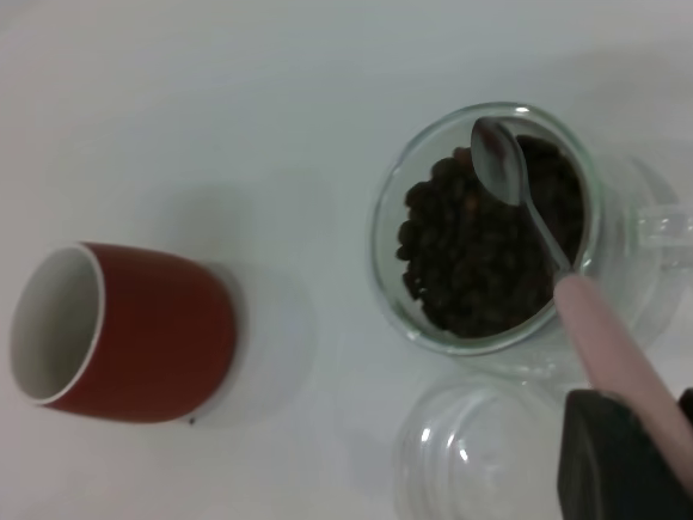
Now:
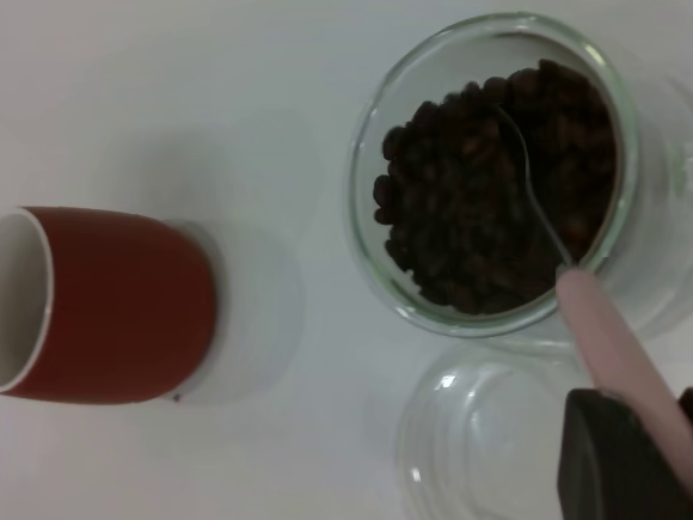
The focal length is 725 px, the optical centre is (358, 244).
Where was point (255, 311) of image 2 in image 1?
[270, 343]
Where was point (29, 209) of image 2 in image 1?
[86, 244]
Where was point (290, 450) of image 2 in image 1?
[298, 467]
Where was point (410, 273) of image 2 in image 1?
[419, 302]
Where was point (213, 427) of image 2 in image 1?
[226, 447]
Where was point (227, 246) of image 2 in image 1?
[247, 285]
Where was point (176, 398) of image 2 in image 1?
[191, 421]
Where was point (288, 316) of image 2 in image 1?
[300, 347]
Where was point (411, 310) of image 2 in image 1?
[417, 334]
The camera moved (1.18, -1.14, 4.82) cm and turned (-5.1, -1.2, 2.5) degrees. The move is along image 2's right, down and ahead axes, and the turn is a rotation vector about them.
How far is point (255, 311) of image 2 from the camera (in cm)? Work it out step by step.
Same point in image 1: (270, 343)
Lens distortion: small
With the camera's turn undone = (270, 343) rotated by (5.1, 1.2, -2.5) degrees = (289, 281)
Parallax in x = 289 − 255 = 34 px
Pixels from centre = 289 − 358 = -69 px
Depth = (focal length × move right − pixels from centre × move ahead) / parallax = (725 × 1.18 − (-69) × 4.82) / 34 = (855.5 − (-332.58)) / 34 = 1188.08 / 34 = 34.9 cm
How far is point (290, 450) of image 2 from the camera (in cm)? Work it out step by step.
Same point in image 1: (298, 467)
Lens distortion: small
With the camera's turn undone = (298, 467) rotated by (5.1, 1.2, -2.5) degrees = (323, 400)
Parallax in y = 400 − 450 = -50 px
Pixels from centre = 400 − 244 = 156 px
Depth = (focal length × move down − pixels from centre × move ahead) / parallax = (725 × (-1.14) − 156 × 4.82) / (-50) = (-826.5 − 751.92) / (-50) = -1578.42 / (-50) = 31.6 cm
